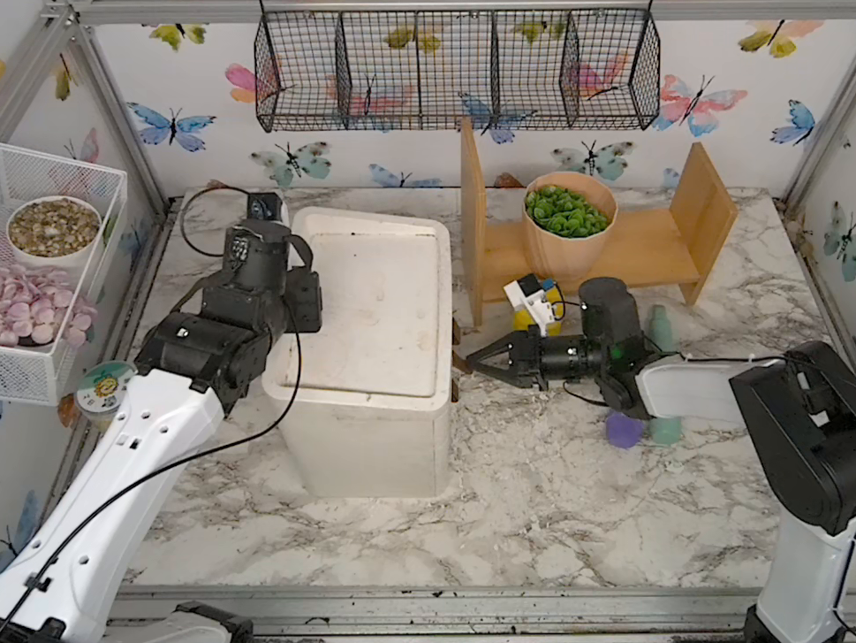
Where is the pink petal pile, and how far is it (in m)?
(16, 304), 0.638 m
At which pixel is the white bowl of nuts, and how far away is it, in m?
(42, 230), 0.732 m
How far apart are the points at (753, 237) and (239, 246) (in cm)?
95.5
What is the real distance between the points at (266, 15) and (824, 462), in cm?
85.6
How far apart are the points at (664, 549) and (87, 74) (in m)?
1.064
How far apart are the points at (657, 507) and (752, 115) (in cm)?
67.2
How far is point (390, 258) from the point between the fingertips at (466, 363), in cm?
17.2
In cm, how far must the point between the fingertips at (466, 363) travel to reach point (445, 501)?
18.8
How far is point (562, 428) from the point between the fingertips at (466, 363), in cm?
19.1
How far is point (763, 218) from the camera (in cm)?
120.7
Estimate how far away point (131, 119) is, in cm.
111.4
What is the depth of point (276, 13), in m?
0.939
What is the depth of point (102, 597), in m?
0.420
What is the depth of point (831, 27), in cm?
100.3
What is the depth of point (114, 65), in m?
1.048
